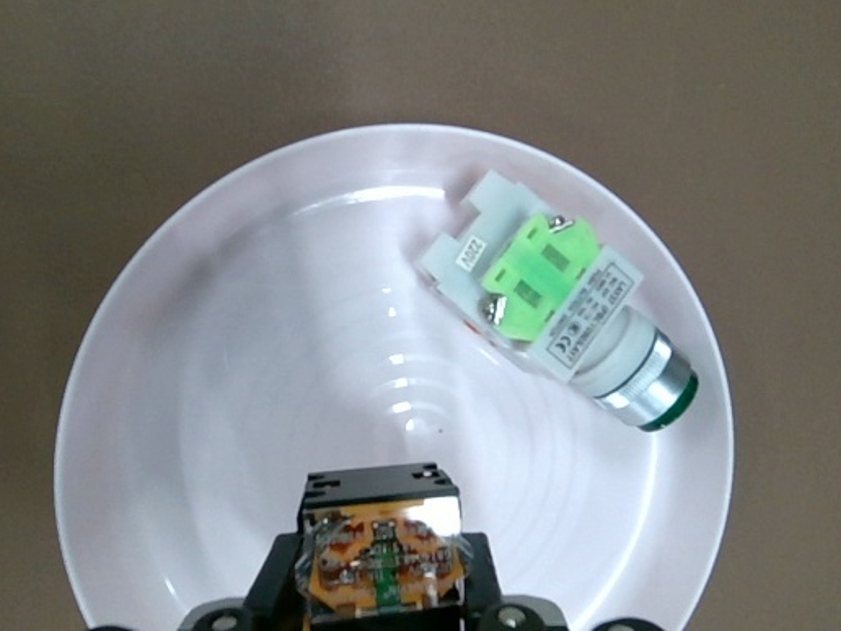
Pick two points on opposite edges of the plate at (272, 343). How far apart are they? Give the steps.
Physical size ≈ 17.7 cm
Edges: (67, 388), (723, 376)
Size in the image = √((723 − 67)² + (388 − 376)²) = 656 px
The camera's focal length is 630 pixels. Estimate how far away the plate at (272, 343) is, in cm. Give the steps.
Distance from the camera = focal length × physical size / size in the image = 630 × 17.7 / 656 = 17.0 cm
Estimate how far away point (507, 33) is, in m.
0.185
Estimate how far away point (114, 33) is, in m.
0.166
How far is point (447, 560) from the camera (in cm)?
13.3
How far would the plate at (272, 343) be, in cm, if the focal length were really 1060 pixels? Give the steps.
Distance from the camera = focal length × physical size / size in the image = 1060 × 17.7 / 656 = 28.6 cm
